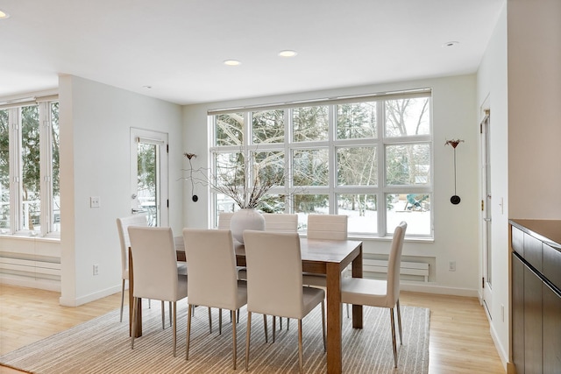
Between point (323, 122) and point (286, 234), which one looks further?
point (323, 122)

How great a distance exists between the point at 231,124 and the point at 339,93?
5.55 feet

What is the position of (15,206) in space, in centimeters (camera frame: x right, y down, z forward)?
(-361, 26, 517)

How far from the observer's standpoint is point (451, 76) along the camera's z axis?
4344mm

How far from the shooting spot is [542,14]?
244cm

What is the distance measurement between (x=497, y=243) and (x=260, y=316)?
7.19 feet

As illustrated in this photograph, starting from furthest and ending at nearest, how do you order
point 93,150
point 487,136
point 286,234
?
point 93,150, point 487,136, point 286,234

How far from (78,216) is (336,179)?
309cm

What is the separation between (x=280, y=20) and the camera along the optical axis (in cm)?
279

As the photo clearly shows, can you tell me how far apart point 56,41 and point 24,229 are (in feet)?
10.3

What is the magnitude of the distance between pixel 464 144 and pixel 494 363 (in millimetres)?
2449

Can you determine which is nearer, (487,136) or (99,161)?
(487,136)

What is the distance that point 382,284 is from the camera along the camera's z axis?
118 inches

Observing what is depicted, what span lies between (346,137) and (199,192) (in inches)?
92.7

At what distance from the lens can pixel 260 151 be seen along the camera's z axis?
5445 millimetres

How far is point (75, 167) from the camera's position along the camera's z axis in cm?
412

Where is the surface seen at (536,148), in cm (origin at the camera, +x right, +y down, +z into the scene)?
(165, -25, 244)

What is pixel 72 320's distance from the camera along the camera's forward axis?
145 inches

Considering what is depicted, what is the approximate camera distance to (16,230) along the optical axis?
5191mm

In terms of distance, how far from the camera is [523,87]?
2457 millimetres

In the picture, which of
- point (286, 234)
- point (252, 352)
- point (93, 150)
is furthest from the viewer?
point (93, 150)

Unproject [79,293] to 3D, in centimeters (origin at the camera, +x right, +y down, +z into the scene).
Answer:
(-220, 117, 414)

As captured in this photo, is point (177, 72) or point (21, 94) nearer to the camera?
point (177, 72)
